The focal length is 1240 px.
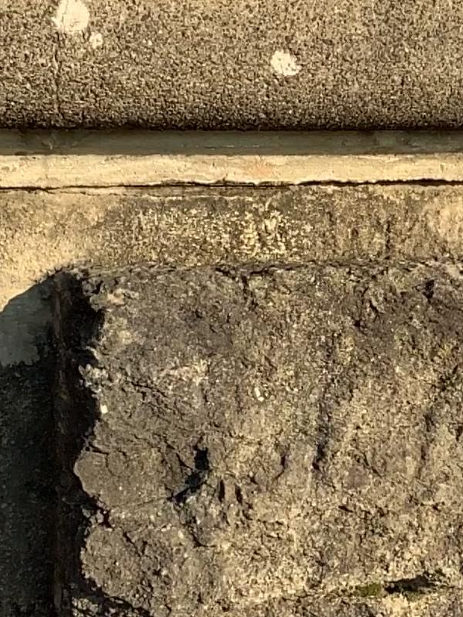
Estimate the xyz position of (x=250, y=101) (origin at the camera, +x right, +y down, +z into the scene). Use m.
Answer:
(0.01, -0.14, 0.84)

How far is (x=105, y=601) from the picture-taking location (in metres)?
0.90

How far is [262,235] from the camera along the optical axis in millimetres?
963

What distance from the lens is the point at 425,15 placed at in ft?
2.77

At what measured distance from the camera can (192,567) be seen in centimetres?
89

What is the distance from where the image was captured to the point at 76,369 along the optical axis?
87 cm

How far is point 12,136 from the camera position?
2.92 ft

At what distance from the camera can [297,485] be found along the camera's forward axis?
0.91 metres

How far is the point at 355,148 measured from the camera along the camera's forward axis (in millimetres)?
1007

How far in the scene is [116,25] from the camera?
0.78 m
